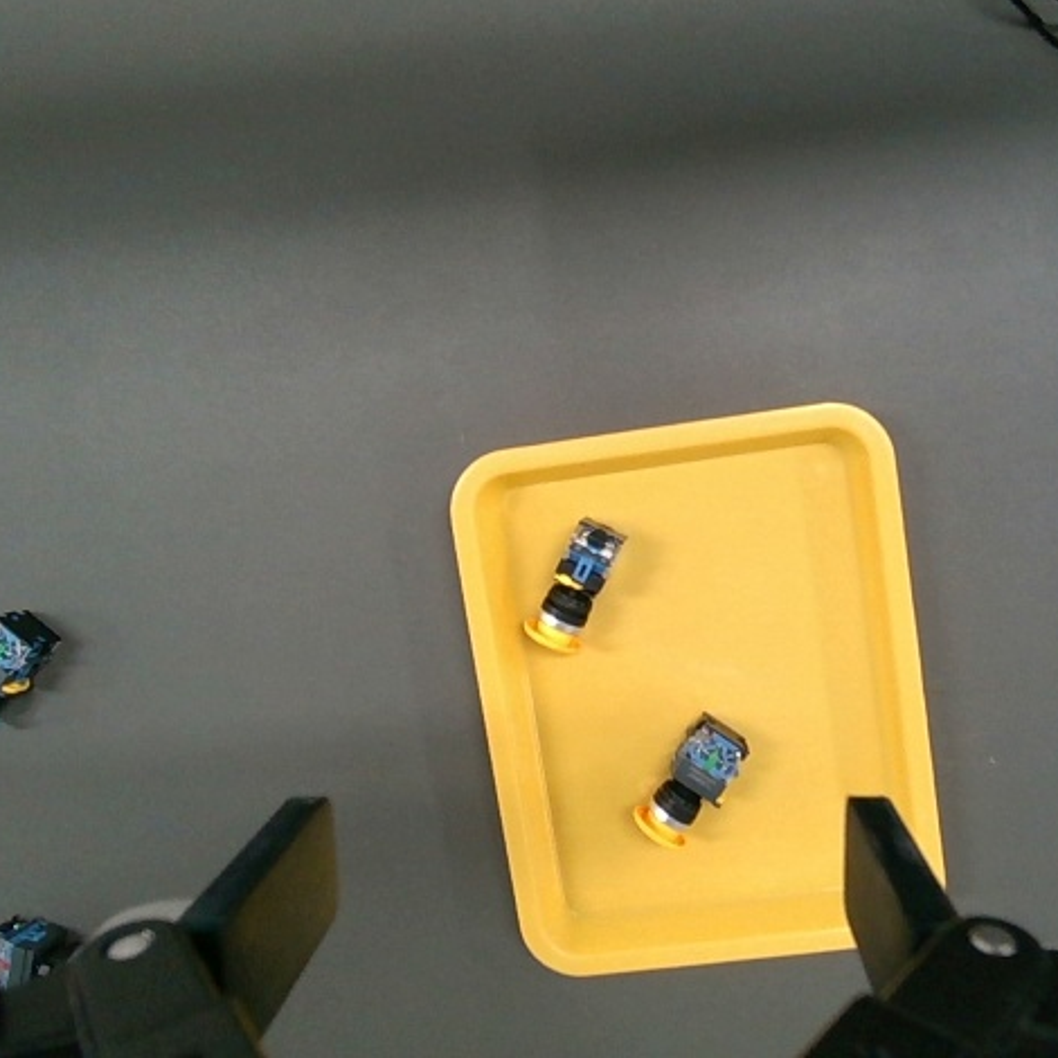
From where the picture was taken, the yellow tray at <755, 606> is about 550 mm away.
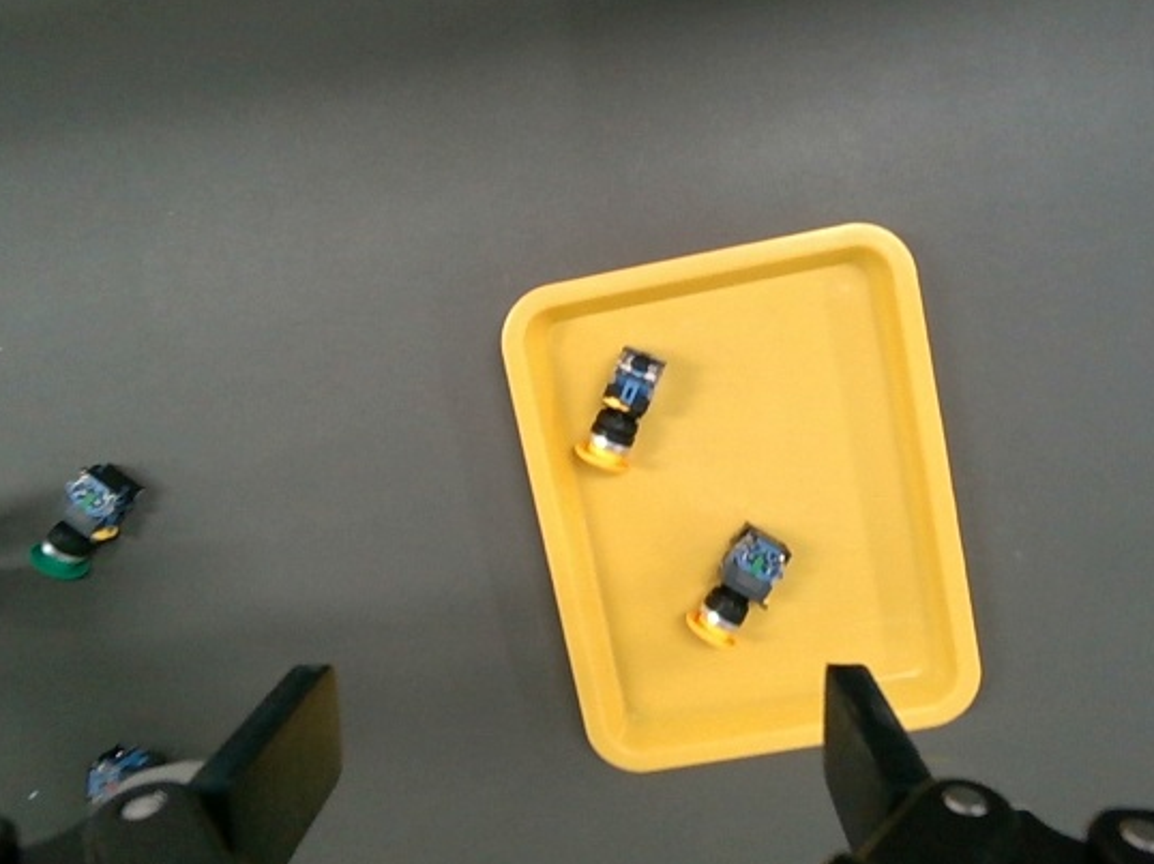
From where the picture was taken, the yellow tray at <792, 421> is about 559 mm away.
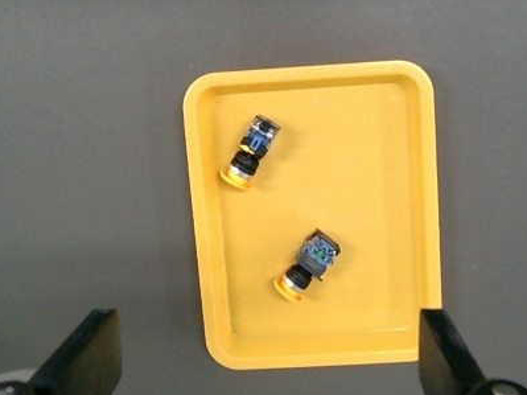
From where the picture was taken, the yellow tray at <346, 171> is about 578 mm away.
